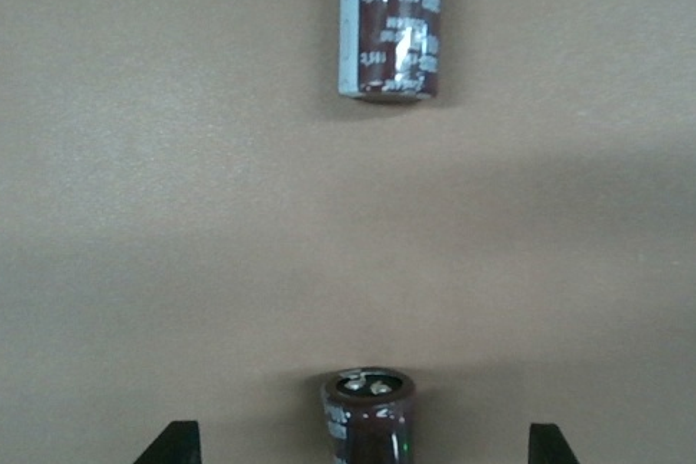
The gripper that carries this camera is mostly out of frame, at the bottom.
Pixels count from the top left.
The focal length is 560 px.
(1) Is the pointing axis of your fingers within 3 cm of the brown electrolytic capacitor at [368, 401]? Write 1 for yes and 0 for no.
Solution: 1
